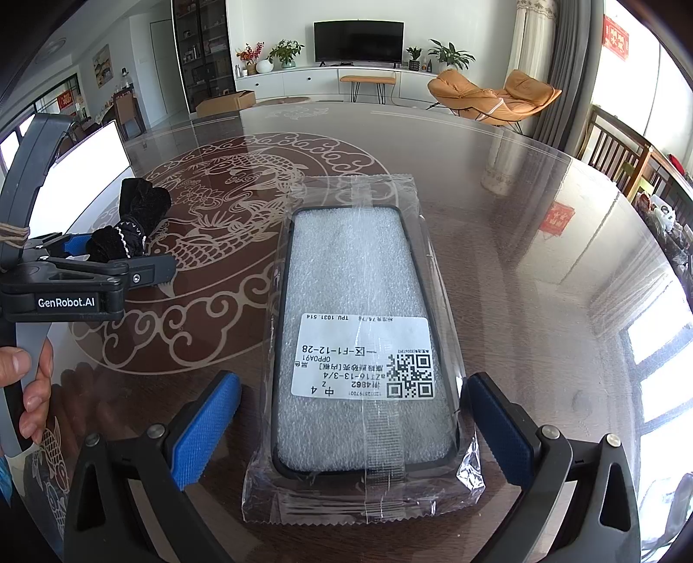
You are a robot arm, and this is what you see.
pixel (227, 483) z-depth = 8.7 centimeters
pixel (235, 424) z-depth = 10.4 centimeters
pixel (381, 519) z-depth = 7.6 centimeters
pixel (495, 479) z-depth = 8.9 centimeters
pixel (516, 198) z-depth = 22.9 centimeters
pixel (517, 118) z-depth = 138.1 centimeters
